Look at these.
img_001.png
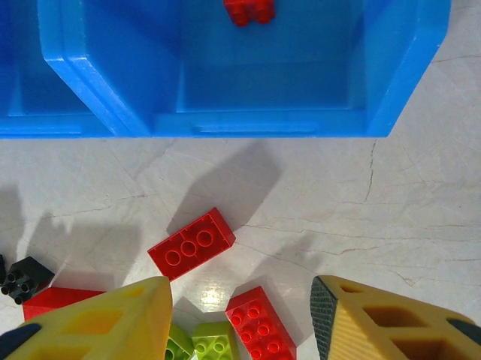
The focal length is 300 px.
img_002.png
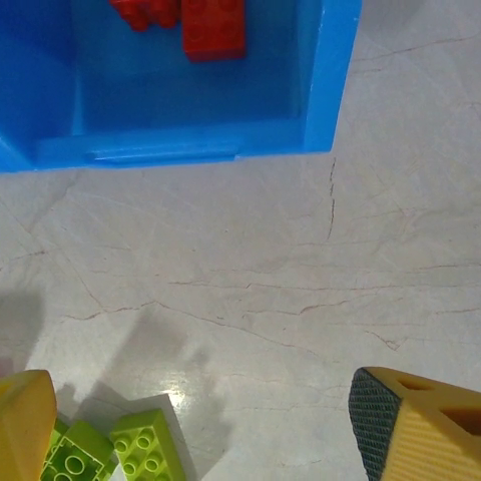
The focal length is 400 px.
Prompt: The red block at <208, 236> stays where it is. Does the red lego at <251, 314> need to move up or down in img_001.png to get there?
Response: up

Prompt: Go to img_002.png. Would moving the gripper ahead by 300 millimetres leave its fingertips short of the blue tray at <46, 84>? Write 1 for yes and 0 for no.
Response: 0

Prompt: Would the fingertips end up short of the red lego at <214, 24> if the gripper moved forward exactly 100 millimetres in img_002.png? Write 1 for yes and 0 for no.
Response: 1

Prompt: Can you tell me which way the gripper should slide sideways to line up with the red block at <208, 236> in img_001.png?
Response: left

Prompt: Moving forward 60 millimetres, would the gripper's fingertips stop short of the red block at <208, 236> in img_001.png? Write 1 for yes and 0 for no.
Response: 1

